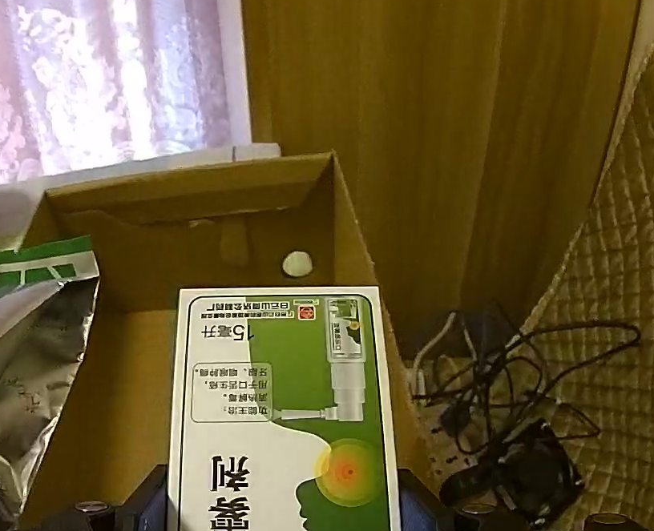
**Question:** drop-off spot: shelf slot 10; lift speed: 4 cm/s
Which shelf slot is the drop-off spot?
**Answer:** The drop-off spot is shelf slot 10.

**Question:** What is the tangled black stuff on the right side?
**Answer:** It is a bunch of tangled cables.

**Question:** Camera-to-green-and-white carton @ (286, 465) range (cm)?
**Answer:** 11.6 centimetres

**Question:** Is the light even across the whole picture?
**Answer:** No, the curtained window at the top left is very bright while the rest of the scene is dimmer.

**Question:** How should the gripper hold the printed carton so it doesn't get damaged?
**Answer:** Grip it gently by its opposite sides so the thin cardboard isn't crushed.

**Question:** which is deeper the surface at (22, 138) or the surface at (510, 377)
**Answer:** the surface at (22, 138)

